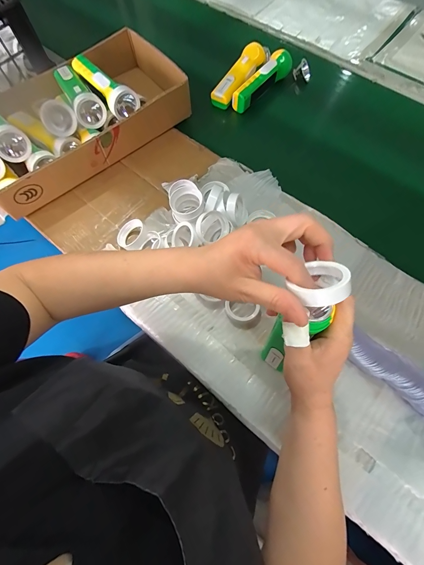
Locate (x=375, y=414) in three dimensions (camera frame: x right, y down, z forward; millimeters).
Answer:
(221, 179, 364)

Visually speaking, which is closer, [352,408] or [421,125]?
[352,408]

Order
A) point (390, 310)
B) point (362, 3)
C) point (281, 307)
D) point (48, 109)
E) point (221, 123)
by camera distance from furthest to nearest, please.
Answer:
point (362, 3)
point (221, 123)
point (48, 109)
point (390, 310)
point (281, 307)

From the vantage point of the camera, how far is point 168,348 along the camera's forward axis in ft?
1.34

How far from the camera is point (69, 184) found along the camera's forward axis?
1.630 ft

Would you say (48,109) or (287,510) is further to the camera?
(48,109)

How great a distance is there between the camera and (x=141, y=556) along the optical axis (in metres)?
0.16

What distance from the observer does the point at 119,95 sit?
460 millimetres

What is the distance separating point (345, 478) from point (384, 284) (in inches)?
11.09

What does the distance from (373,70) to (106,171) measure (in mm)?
647

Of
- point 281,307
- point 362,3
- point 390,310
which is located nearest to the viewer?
point 281,307

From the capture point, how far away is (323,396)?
27.2cm

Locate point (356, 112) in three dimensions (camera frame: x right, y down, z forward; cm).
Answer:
(35.4, -41.8, 65.9)

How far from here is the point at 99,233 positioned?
1.578ft

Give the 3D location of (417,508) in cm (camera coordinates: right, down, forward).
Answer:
(24.9, 27.5, 32.6)

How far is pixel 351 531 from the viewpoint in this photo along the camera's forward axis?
2.432 ft

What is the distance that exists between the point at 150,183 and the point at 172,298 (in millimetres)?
240

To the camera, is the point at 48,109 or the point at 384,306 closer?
the point at 384,306

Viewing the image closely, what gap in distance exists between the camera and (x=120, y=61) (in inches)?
23.68

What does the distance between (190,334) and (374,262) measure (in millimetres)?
322

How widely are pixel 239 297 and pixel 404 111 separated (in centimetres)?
69.4

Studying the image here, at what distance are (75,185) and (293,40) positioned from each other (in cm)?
63.2

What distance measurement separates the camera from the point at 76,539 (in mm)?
154
